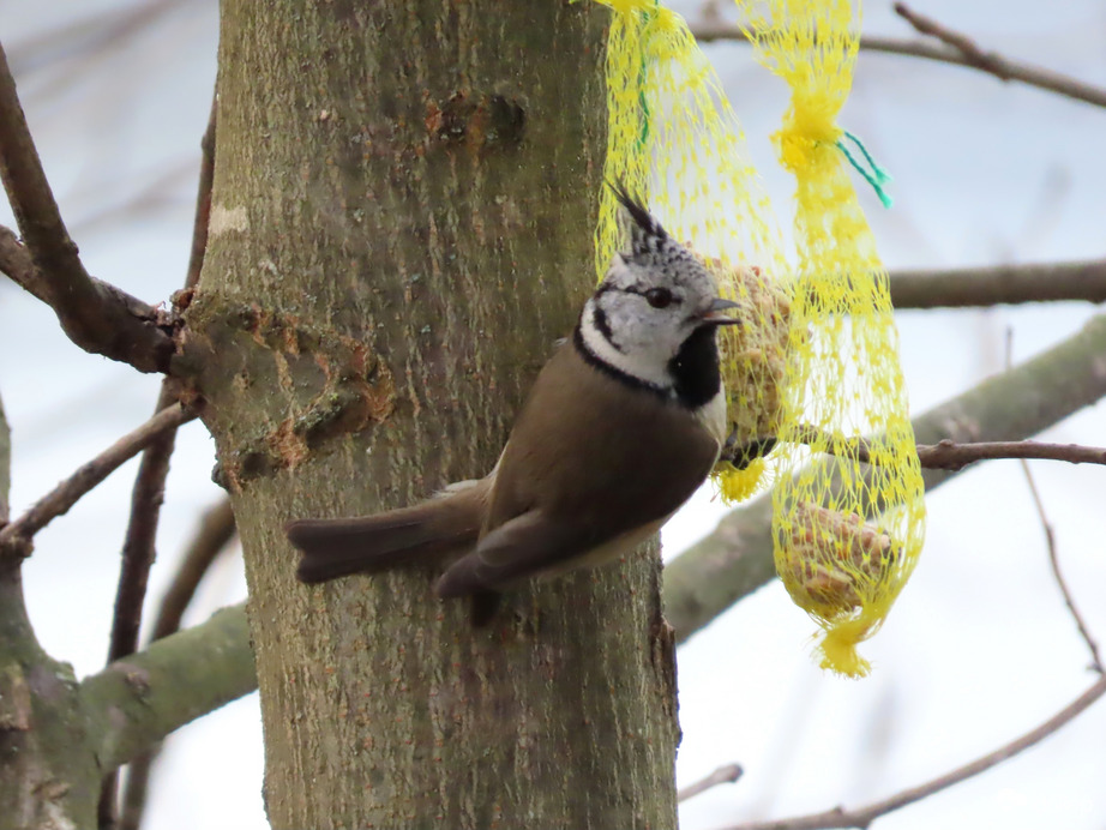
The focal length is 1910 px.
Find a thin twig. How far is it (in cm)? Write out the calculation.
Pixel: (1057, 571)
Edges: (1023, 458), (1098, 672)
Span in the image = √((1098 − 1023)² + (672 − 458)²) = 227 px
Actual span ≈ 5.7 cm
Depth = focal length × actual span ÷ span in the image = 1910 × 5.7 ÷ 227 = 48.0 cm
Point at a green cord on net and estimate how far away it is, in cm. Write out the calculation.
Pixel: (871, 176)
Edges: (843, 131), (893, 203)
Span in the image = √((893 − 843)² + (203 − 131)²) = 88 px
Actual span ≈ 1.8 cm
Depth = focal length × actual span ÷ span in the image = 1910 × 1.8 ÷ 88 = 39.1 cm
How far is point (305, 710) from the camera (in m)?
0.362
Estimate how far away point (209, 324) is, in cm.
37.5
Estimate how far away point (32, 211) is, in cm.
35.6
